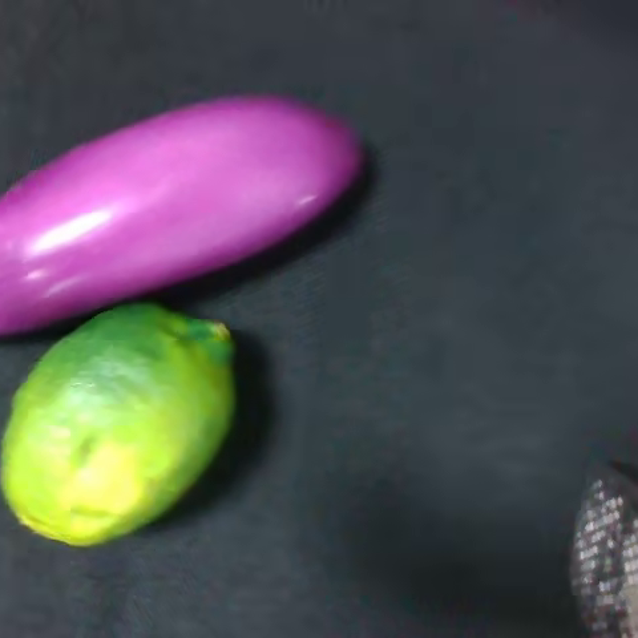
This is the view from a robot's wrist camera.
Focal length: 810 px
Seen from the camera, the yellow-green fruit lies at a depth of 24 centimeters.
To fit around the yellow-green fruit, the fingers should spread 7 centimeters.
